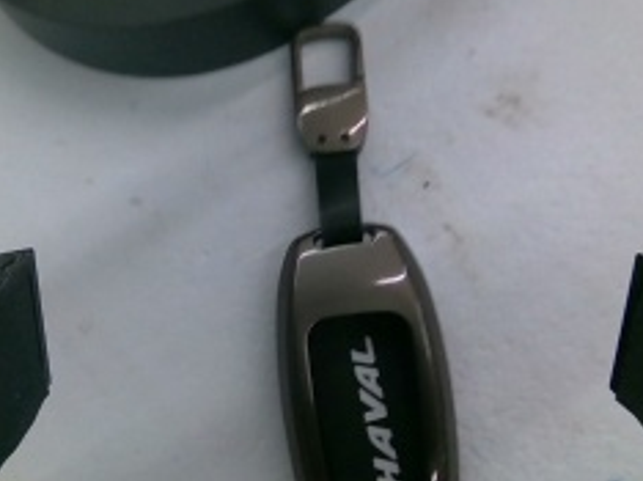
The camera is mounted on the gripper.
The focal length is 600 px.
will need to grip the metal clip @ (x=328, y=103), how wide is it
2.0 cm
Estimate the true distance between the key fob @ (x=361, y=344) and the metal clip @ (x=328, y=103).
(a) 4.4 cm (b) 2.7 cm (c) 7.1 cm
c
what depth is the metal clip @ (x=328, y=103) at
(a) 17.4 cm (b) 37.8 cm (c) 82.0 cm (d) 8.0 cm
a
